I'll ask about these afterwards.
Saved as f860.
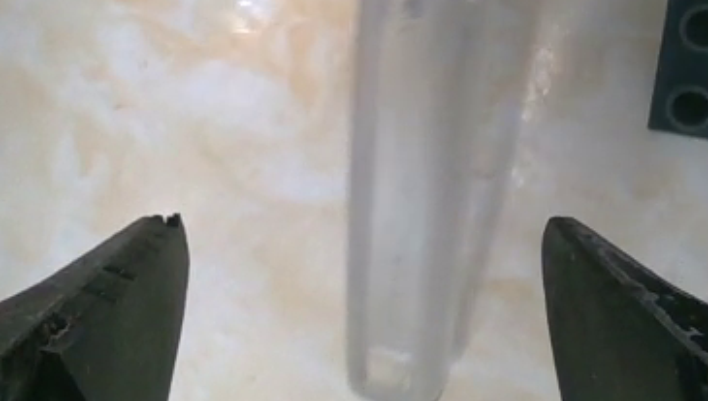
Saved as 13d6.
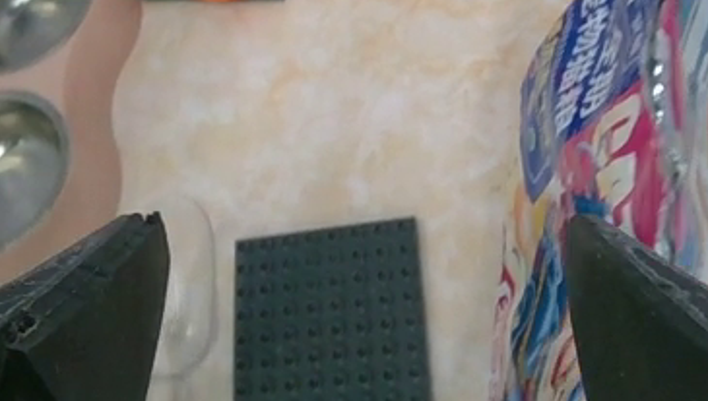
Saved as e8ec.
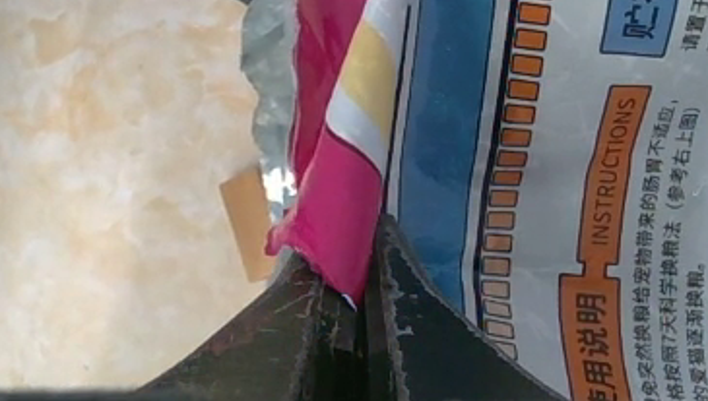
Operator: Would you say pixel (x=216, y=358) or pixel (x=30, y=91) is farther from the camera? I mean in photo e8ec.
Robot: pixel (x=30, y=91)
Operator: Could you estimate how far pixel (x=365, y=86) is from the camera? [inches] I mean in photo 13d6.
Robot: 24.7 inches
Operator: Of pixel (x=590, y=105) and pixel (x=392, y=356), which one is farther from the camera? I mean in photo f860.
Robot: pixel (x=392, y=356)
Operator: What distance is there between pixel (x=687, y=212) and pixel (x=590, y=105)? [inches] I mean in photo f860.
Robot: 1.2 inches
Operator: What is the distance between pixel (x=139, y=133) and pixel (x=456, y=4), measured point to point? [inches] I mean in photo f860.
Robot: 3.9 inches
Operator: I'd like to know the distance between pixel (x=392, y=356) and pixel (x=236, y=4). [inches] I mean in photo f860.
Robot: 4.0 inches
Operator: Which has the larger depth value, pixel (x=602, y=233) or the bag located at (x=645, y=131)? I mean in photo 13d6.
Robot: the bag located at (x=645, y=131)
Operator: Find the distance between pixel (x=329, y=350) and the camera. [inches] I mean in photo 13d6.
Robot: 21.7 inches
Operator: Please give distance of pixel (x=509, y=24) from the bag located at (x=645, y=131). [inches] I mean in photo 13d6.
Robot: 14.9 inches
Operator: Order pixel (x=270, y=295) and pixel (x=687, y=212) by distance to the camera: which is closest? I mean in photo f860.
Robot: pixel (x=687, y=212)
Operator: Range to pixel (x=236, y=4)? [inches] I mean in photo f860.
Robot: 8.1 inches
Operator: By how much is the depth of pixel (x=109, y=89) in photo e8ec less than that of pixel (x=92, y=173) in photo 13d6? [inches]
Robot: 6.3 inches
